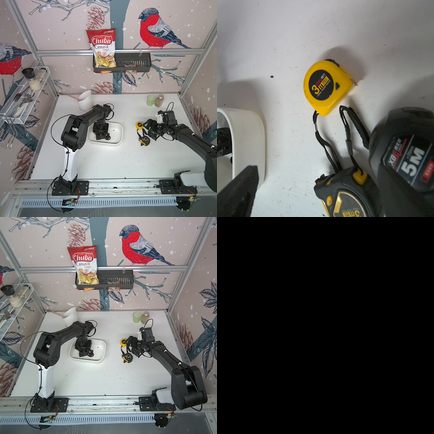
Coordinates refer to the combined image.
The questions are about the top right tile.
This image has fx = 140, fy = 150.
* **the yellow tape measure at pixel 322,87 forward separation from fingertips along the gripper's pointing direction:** 10 centimeters
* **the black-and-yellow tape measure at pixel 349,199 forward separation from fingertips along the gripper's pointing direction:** 2 centimeters
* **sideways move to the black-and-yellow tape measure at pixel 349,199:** right by 3 centimeters
